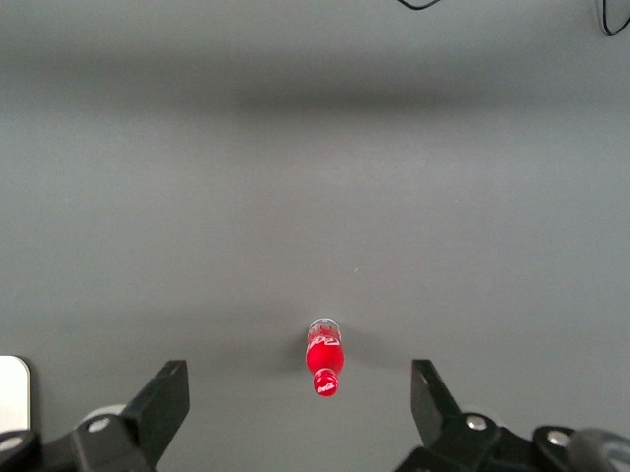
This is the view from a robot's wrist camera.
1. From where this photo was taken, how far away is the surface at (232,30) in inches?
~23 inches.
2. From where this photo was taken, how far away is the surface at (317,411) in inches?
~26 inches.
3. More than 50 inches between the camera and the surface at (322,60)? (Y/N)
N.
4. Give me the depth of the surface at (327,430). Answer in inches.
~26 inches.
